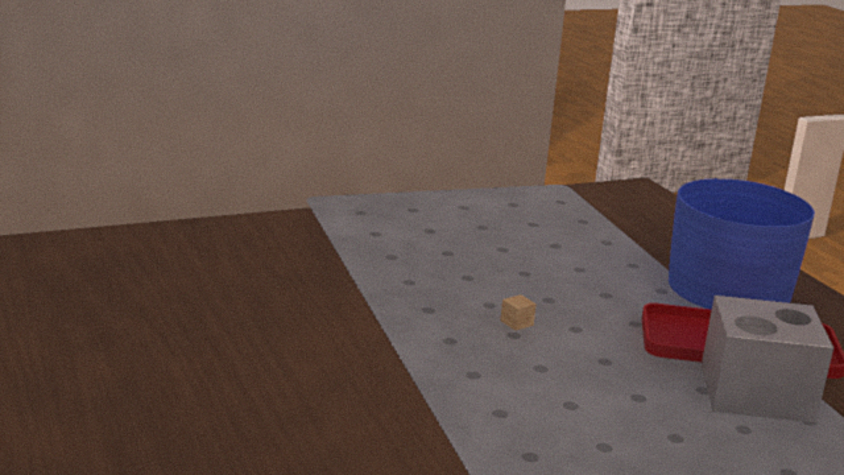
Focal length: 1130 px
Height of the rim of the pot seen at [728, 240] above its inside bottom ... 7.6 cm
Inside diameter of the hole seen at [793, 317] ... 2.5 cm
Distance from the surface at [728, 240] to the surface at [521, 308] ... 18.1 cm
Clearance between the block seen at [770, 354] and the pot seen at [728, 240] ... 9.4 cm
